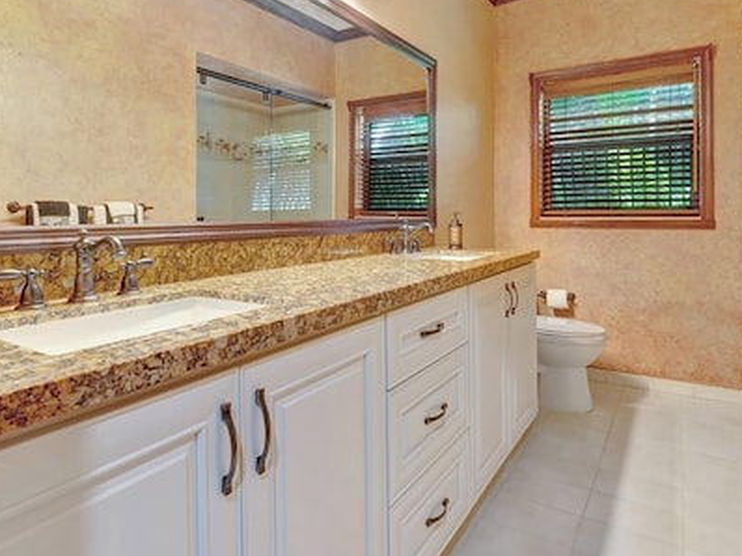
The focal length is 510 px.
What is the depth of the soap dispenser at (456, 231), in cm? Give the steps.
Edges: (455, 212), (455, 250)
True size ≈ 19.0 cm
Size in the image = 250 - 212 = 38 px
Depth = focal length · true size / size in the image = 510 · 19.0 / 38 = 255.0 cm
